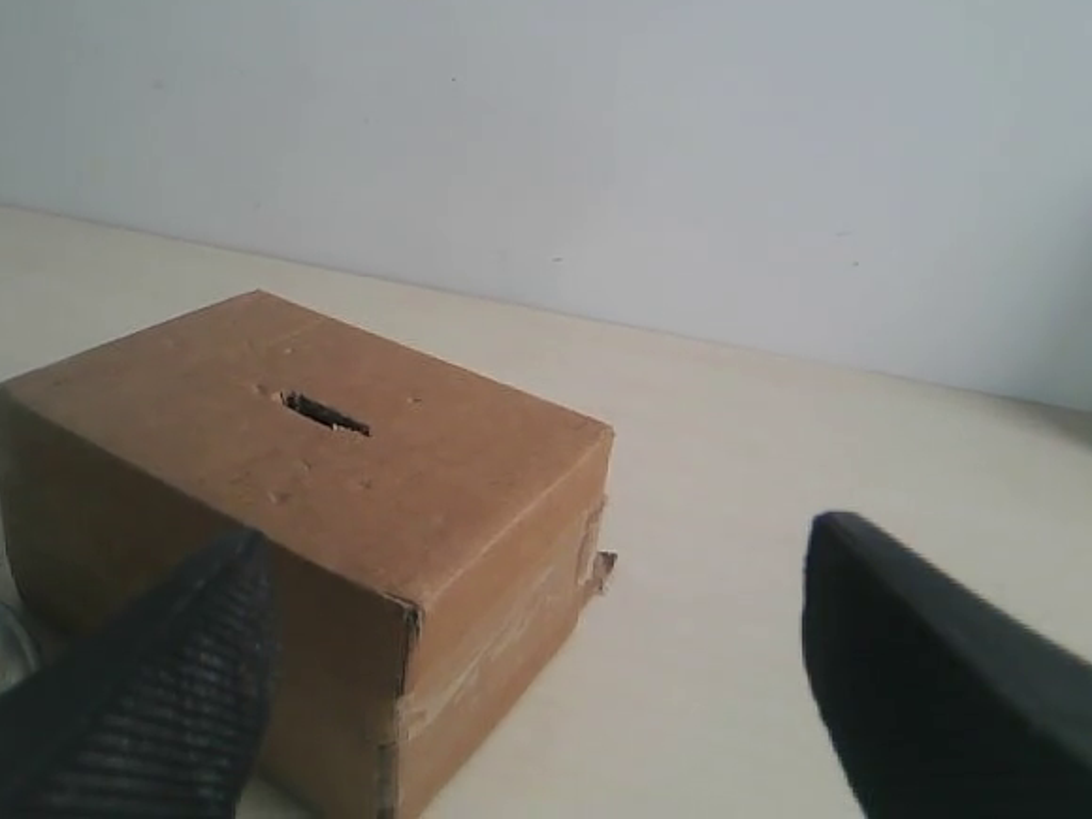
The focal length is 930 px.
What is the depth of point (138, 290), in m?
0.669
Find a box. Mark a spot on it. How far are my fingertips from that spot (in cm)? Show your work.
Where the fingertips would meet: at (536, 591), depth: about 12.0 cm
Box: at (424, 497), depth: about 31.0 cm
Forward = object depth - fingertip depth = 31.0 - 12.0 = 19.0 cm
Right of the fingertips: about -3.5 cm
Down from the fingertips: about 2.2 cm
Total distance = sqrt(forward^2 + right^2 + down^2) = sqrt(19.0^2 + (-3.5)^2 + 2.2^2) = 19.4 cm
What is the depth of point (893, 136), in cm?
60.9
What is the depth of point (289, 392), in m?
0.364
